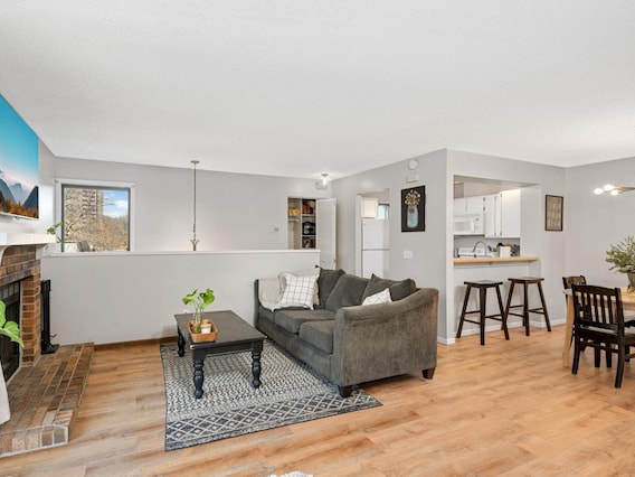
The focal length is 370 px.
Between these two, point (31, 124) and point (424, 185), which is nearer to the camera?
point (31, 124)

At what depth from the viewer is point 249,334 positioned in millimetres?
3209

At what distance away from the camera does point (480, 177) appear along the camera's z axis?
488 cm

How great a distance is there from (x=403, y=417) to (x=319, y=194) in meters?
4.99

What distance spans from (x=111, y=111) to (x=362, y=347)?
2984mm

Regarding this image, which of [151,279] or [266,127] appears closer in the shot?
[266,127]

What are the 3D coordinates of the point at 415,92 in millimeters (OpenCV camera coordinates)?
(739, -1107, 2835)

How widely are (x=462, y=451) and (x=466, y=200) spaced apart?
5.32 m

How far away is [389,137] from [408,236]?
5.23 feet

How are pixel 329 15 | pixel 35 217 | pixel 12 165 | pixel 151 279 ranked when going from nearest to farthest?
pixel 329 15 < pixel 12 165 < pixel 35 217 < pixel 151 279

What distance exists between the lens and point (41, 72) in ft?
8.01

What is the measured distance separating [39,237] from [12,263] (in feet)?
1.12

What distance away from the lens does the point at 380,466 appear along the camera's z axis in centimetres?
210

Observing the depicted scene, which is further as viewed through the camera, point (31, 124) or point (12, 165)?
point (31, 124)

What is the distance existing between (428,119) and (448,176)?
1291 millimetres

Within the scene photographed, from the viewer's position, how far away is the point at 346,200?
22.2ft

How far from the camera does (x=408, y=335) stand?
3239 mm

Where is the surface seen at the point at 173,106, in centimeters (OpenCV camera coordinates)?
(-122, -112, 310)

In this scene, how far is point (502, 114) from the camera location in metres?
3.36

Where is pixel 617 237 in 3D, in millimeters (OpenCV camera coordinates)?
(4113, -8, 5244)

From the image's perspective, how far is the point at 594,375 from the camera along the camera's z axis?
3.62 metres

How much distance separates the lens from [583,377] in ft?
11.7

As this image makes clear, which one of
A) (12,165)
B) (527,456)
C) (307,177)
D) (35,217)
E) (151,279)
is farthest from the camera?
(307,177)
